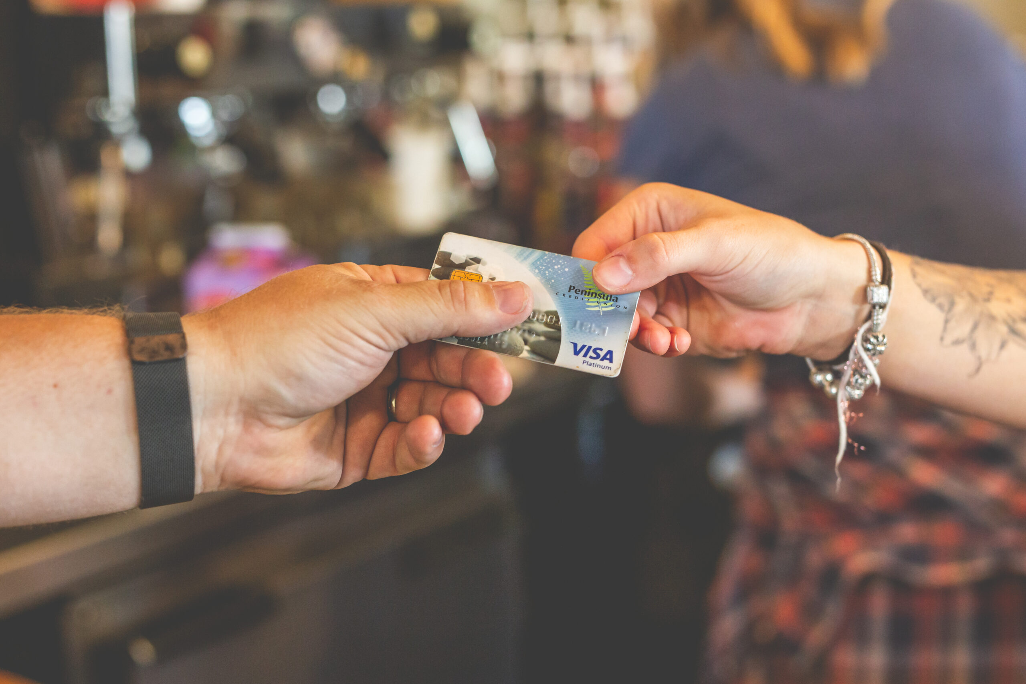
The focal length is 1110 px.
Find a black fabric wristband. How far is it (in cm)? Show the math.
Location: (162, 407)
Edge pixels: (154, 315), (170, 501)
Size in the image = sqrt((170 - 154)^2 + (501 - 315)^2) = 187 px
True size ≈ 7.6 cm
Depth = focal length * true size / size in the image = 1110 * 7.6 / 187 = 45.1 cm
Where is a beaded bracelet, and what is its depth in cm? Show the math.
Location: (861, 350)
Edge pixels: (838, 487), (881, 245)
Size in the image = sqrt((881 - 838)^2 + (487 - 245)^2) = 246 px
True size ≈ 11.2 cm
Depth = focal length * true size / size in the image = 1110 * 11.2 / 246 = 50.5 cm
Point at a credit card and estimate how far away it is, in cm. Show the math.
Location: (556, 311)
Edge pixels: (439, 247), (626, 350)
Size in the image = sqrt((626 - 439)^2 + (350 - 247)^2) = 213 px
True size ≈ 9.0 cm
Depth = focal length * true size / size in the image = 1110 * 9.0 / 213 = 46.9 cm
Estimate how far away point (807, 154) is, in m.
0.658
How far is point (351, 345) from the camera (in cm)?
45.3
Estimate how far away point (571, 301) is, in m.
0.468
